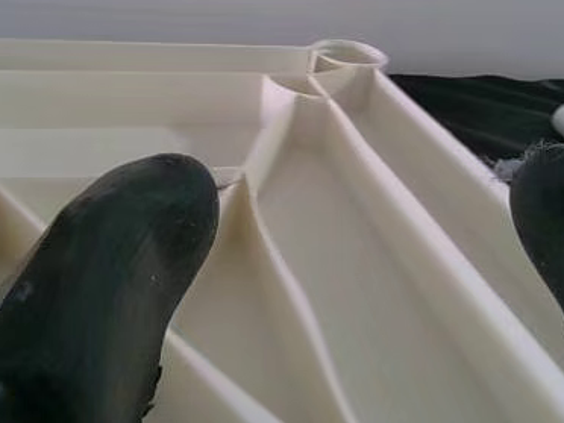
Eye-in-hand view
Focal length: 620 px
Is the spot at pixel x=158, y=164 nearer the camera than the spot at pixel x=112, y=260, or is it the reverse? The spot at pixel x=112, y=260 is nearer the lens.
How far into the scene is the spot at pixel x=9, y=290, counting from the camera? Roughly 6.6 cm.
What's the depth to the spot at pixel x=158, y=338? I'd estimate 8.8 cm.
